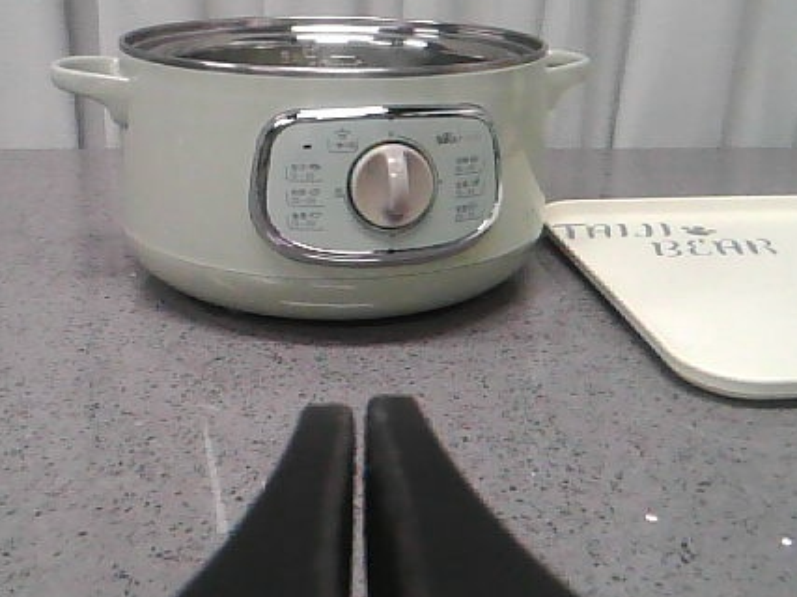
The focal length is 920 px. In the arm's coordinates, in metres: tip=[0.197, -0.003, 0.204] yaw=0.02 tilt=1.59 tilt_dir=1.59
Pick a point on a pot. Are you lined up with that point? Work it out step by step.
Pot: at (338, 166)
Spot straight below the gripper: below the picture
Gap right in the picture: about 0.000 m
Gap up in the picture: about 0.301 m
Picture right, in the arm's axes = (cos(yaw), sin(yaw)) = (cos(0.02), sin(0.02)) = (1.000, 0.020)
Picture up, in the arm's axes = (-sin(yaw), cos(yaw)) = (-0.020, 1.000)
Move = gap right * picture right + gap up * picture up = 0.000 * (1.000, 0.020) + 0.301 * (-0.020, 1.000) = (-0.006, 0.301) m
New position = tip + move = (0.197, -0.003) + (-0.006, 0.301) = (0.191, 0.298) m
Distance to move = sqrt((-0.006)^2 + 0.301^2) = 0.301 m
Lined up (within 0.02 m)? 0.301 >= 0.02, so no
